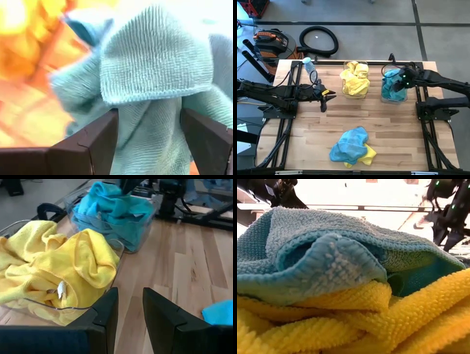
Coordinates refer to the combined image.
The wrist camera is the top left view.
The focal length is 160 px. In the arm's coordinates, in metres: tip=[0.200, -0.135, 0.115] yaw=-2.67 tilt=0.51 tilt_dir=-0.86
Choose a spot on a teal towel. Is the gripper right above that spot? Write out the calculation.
Teal towel: pixel (159, 73)
Going straight down, the gripper lands at: (152, 115)
Error right in the image ≈ 0.005 m
Error up in the image ≈ 0.025 m
Image right, in the arm's axes = (cos(yaw), sin(yaw)) = (cos(-2.67), sin(-2.67)) = (-0.891, -0.454)
Image up, in the arm's axes = (-sin(yaw), cos(yaw)) = (0.454, -0.891)
Move = error right × image right + error up × image up = 0.005 × (-0.891, -0.454) + 0.025 × (0.454, -0.891) = (0.007, -0.025) m
Target = tip + move = (0.200, -0.135) + (0.007, -0.025) = (0.207, -0.160) m
Length of the move = √(0.007² + (-0.025)²) = 0.026 m
Lined up (within 0.02 m)? 0.026 ≥ 0.02, so no
